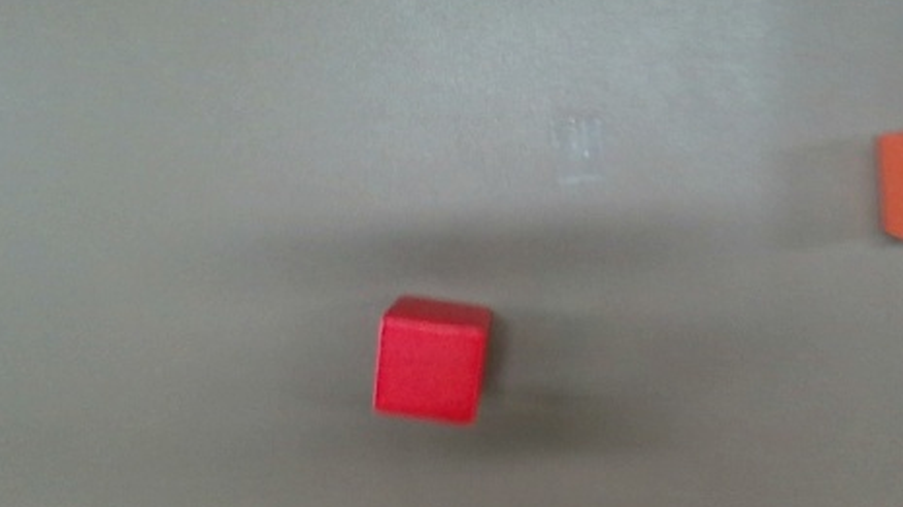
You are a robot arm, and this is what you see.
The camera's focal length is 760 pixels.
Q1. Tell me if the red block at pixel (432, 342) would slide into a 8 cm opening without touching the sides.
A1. Yes.

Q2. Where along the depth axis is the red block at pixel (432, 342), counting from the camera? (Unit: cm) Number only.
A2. 35.2

